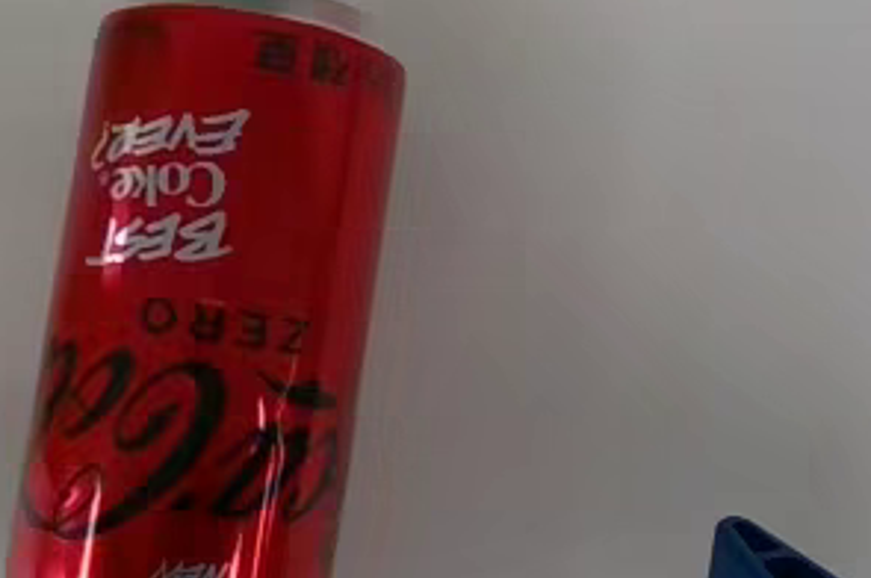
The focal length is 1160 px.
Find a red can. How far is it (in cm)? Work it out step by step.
Position in the image: (202, 337)
Endpoints: (52, 320), (361, 370)
Apparent size = √((361 - 52)² + (370 - 320)²) = 313 px
Actual size ≈ 4.9 cm
Distance = focal length · actual size / apparent size = 1160 · 4.9 / 313 = 18.2 cm
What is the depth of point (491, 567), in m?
0.21
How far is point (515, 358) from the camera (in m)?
0.22
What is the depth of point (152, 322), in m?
0.17
